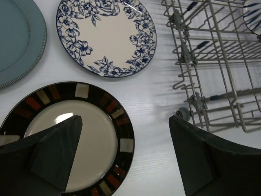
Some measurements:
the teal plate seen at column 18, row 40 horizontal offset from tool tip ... Left by 195 millimeters
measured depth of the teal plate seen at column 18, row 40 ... 281 millimeters
